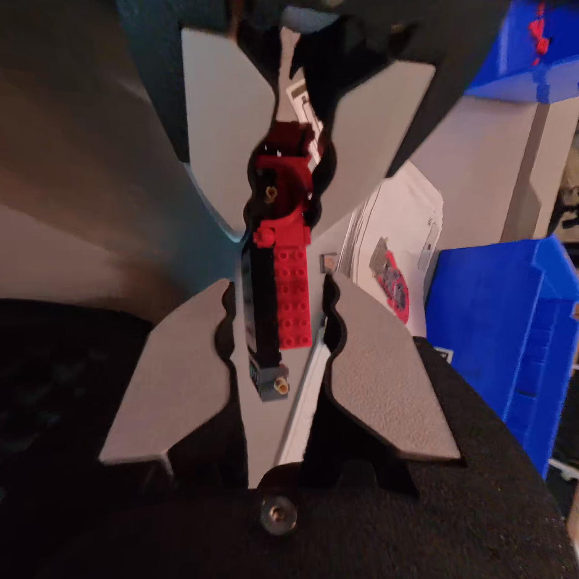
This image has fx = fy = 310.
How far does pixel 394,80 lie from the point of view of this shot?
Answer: 9.4 cm.
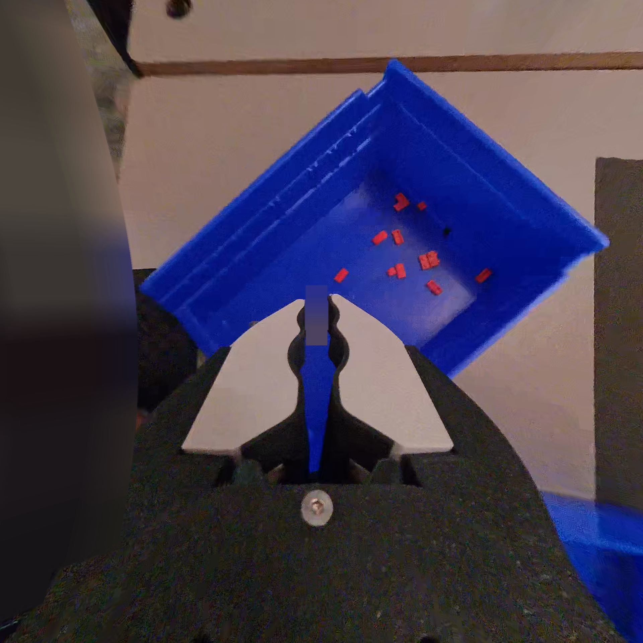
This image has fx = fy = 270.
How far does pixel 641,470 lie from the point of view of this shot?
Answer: 26.1 cm.
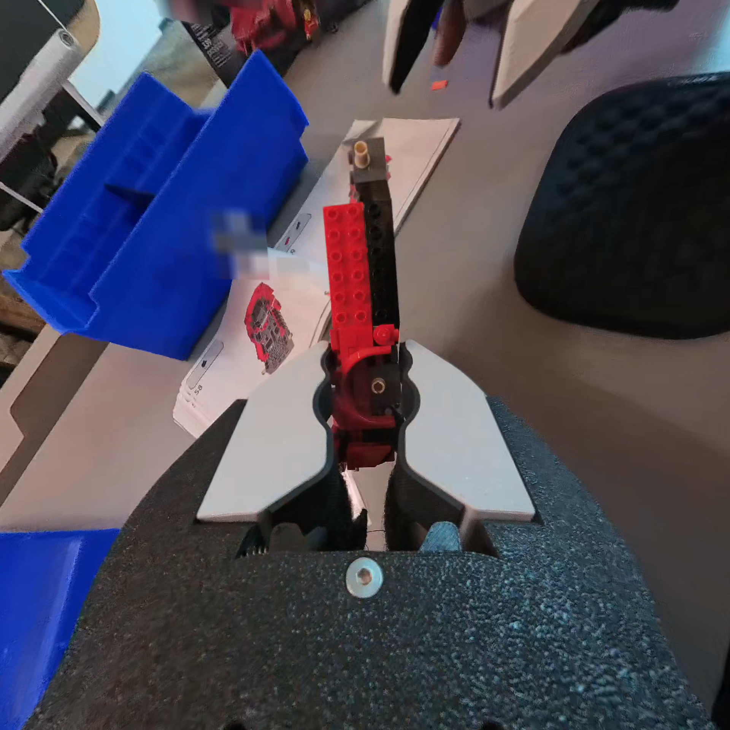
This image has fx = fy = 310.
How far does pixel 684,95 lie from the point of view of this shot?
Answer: 19.3 cm.
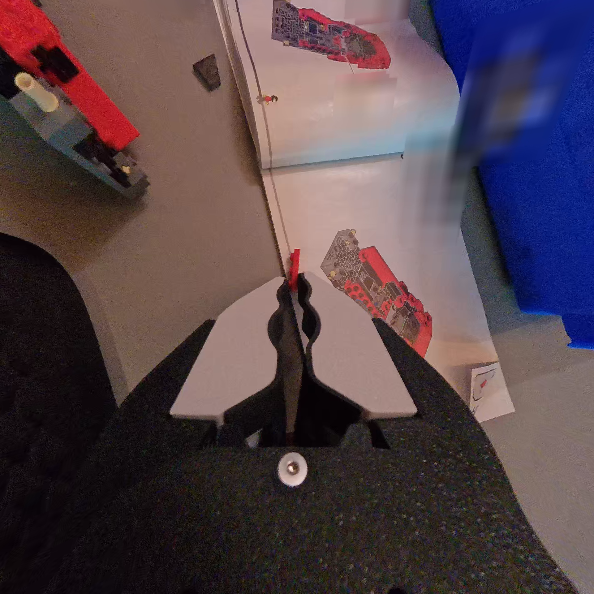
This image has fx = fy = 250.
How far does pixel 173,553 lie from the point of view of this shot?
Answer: 4.0 cm.
